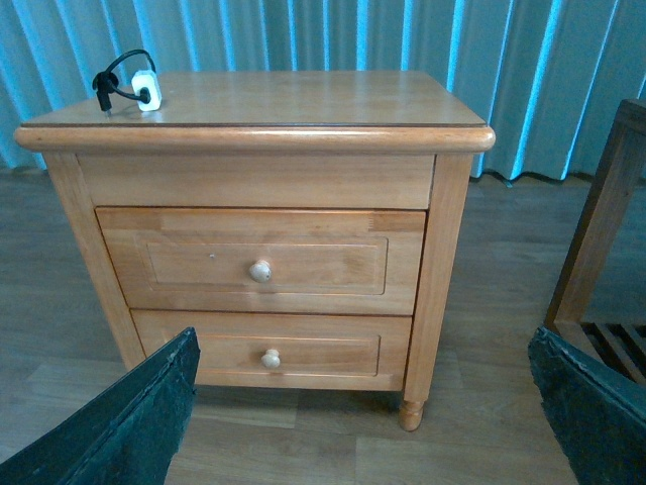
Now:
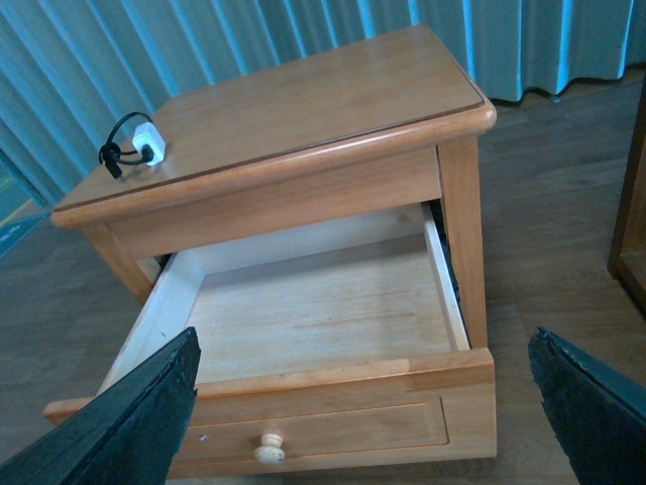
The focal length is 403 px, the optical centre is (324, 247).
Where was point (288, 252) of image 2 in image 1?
hidden
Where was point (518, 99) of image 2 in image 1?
[477, 176]
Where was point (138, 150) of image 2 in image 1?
[136, 90]
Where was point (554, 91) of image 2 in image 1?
[509, 177]
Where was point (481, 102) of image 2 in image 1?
[485, 124]
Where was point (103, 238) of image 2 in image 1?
[67, 172]
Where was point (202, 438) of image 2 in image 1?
hidden
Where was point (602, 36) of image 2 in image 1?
[553, 141]
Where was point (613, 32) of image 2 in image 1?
[562, 140]
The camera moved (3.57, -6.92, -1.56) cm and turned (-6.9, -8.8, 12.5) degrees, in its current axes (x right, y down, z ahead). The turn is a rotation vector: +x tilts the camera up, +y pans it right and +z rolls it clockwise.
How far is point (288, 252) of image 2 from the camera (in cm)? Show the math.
Match in image 1: hidden, so can't triangulate
Depth by eye ≈ 57.5 cm
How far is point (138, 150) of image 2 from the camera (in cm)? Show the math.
Match in image 1: (136, 90)
Lens distortion: small
With the camera's turn undone = (136, 90) rotated by (6.9, 8.8, -12.5) degrees = (166, 82)
Shift in y = 82 − 150 = -68 px
Pixels from centre = 82 − 247 = -165 px
Depth = (focal length × move down − pixels from centre × move ahead) ÷ shift = (403 × (-6.92) − (-165) × (-1.56)) ÷ (-68) = (-2788.76 − 257.4) ÷ (-68) = -3046.16 ÷ (-68) = 44.8 cm
